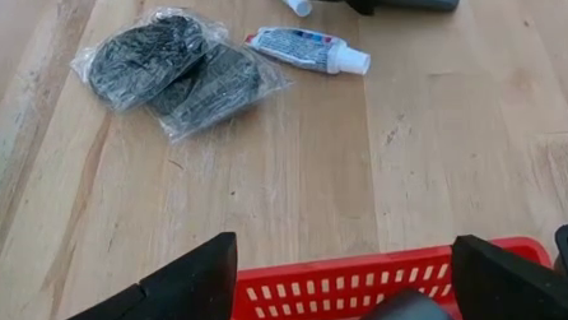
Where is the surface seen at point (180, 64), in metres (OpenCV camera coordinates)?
(-0.072, -0.067, 0.293)

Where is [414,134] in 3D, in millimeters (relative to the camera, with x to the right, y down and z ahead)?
(88, -17, 274)

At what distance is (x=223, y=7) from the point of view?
0.359 metres

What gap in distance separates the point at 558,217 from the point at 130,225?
0.260m

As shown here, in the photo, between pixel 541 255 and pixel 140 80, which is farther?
pixel 140 80

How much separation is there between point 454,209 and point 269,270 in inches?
5.07

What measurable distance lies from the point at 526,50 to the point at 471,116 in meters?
0.080

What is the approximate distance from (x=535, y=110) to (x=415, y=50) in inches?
3.75

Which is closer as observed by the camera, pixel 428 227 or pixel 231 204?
pixel 428 227

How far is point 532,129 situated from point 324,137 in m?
0.140

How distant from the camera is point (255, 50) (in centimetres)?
31.9

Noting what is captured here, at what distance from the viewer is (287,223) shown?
0.249 m

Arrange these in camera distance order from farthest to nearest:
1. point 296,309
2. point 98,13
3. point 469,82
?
point 98,13, point 469,82, point 296,309

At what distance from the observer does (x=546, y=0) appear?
0.329 meters

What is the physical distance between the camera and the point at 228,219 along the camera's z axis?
254mm

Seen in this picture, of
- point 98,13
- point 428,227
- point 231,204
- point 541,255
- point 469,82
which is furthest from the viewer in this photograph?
point 98,13

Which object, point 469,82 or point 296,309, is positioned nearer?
point 296,309

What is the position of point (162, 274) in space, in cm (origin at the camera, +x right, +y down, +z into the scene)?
(-2.3, 2.2, 7.8)

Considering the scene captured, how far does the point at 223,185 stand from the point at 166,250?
2.09 inches

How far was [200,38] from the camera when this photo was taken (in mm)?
306

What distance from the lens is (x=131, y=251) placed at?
0.249 m

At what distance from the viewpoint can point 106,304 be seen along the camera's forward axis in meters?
0.067

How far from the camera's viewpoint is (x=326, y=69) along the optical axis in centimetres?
30.0
